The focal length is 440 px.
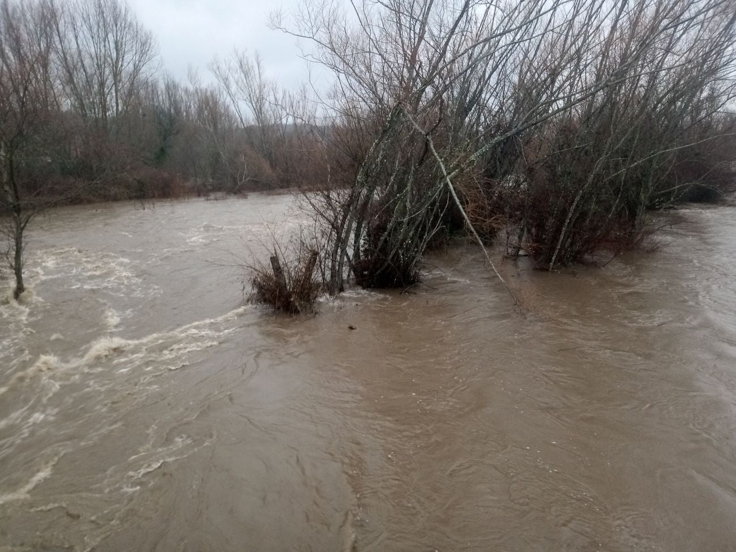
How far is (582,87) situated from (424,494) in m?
8.08

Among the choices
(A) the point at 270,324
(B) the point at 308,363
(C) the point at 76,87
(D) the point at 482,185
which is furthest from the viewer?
(C) the point at 76,87

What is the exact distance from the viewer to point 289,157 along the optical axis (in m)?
12.6

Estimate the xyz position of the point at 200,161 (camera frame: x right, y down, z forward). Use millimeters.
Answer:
(-11927, -8126, 31391)

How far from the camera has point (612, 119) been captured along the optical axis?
28.3ft

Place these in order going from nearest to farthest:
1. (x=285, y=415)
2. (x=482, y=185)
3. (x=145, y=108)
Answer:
(x=285, y=415) < (x=482, y=185) < (x=145, y=108)

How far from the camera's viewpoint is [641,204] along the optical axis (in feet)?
35.9

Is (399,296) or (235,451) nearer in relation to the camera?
(235,451)

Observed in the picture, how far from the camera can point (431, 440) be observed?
3953mm

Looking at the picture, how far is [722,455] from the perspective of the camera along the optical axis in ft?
12.0

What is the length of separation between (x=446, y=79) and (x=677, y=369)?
6171 mm

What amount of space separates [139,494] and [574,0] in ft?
31.2

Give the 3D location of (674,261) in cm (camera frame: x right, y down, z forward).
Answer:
(688, -32, 992)

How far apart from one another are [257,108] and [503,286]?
32.4m

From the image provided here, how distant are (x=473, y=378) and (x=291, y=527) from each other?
2653 mm

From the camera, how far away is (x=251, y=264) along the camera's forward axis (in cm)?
1041

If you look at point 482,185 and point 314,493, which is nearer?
point 314,493

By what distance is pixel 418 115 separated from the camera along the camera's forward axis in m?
7.12

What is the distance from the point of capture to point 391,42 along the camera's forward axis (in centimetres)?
757

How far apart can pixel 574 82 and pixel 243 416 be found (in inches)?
317

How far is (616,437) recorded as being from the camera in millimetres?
3893

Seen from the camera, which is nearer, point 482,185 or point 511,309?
point 511,309

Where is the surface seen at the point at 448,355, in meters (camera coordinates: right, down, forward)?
(1.03, 1.01, 5.66)
